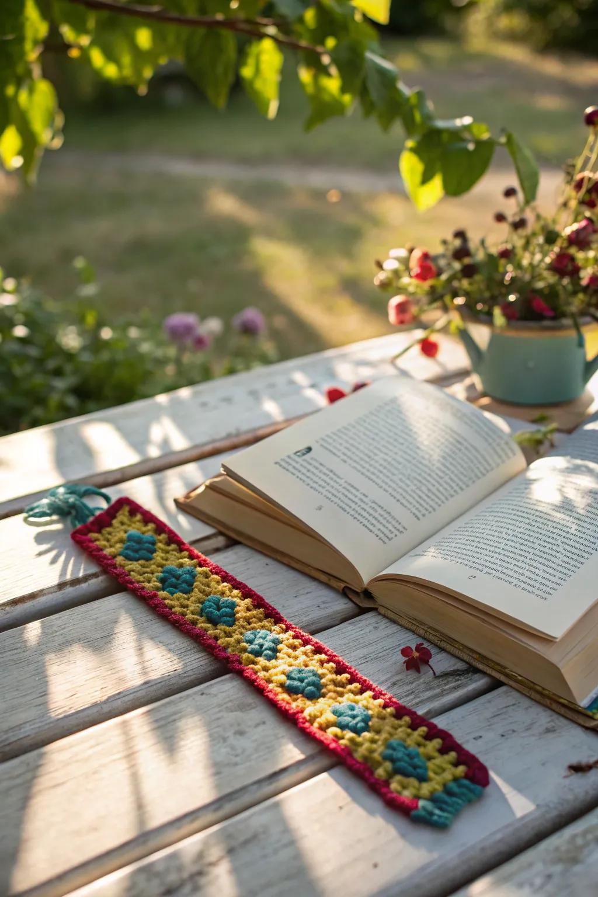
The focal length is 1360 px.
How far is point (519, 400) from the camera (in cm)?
77.4
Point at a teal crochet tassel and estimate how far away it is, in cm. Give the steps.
Location: (67, 504)
Endpoints: (25, 510), (110, 497)
Apparent span = √((110 - 25)² + (510 - 497)²) = 86 px
True span ≈ 4.2 cm
Depth = focal length · true span / apparent span = 1360 · 4.2 / 86 = 66.4 cm
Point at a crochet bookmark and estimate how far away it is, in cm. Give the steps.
Location: (282, 662)
Endpoints: (56, 490), (469, 802)
Apparent span = √((469 - 56)² + (802 - 490)²) = 518 px
True span ≈ 21.0 cm
Depth = focal length · true span / apparent span = 1360 · 21.0 / 518 = 55.1 cm
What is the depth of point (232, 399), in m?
0.826
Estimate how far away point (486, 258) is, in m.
0.748
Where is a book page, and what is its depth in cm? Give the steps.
Location: (381, 468)
Endpoints: (230, 475), (518, 448)
Apparent span = √((518 - 230)² + (475 - 448)²) = 289 px
True span ≈ 13.8 cm
Depth = focal length · true span / apparent span = 1360 · 13.8 / 289 = 64.9 cm
